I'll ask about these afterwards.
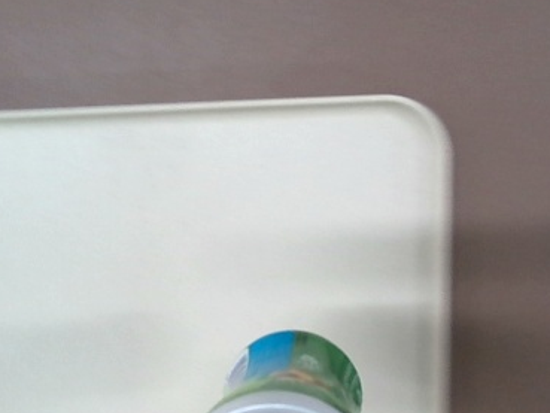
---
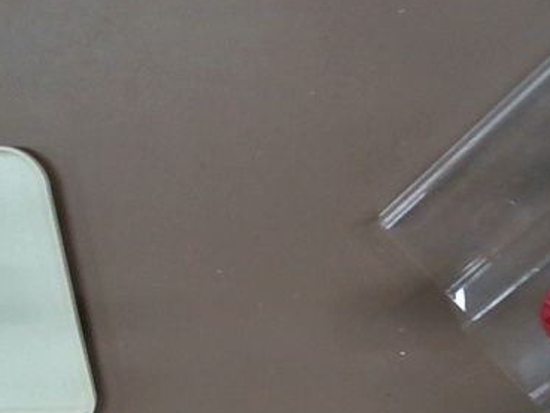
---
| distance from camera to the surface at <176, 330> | 0.51m. |
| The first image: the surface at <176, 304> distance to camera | 0.35m. |
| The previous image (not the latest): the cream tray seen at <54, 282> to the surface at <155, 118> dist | 0.12m. |
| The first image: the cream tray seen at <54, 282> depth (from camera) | 0.36m. |
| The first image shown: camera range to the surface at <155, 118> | 0.34m. |
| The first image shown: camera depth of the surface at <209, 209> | 0.34m. |
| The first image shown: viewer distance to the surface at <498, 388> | 0.34m. |
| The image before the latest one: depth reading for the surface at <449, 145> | 0.33m. |
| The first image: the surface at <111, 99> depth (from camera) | 0.34m. |
